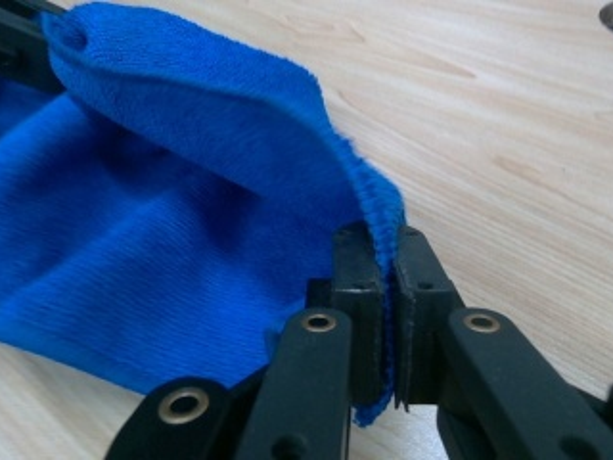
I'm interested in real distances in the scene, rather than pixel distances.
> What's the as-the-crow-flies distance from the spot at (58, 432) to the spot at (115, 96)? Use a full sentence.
The vector from the spot at (58, 432) to the spot at (115, 96) has a length of 11.0 cm.
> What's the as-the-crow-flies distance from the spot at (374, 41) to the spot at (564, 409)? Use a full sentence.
The vector from the spot at (374, 41) to the spot at (564, 409) has a length of 24.6 cm.
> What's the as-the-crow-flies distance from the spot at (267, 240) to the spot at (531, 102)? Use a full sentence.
The vector from the spot at (267, 240) to the spot at (531, 102) has a length of 15.7 cm.
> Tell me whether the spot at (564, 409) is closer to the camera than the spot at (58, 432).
Yes
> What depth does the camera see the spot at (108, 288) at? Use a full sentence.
The camera is separated from the spot at (108, 288) by 11.7 cm.
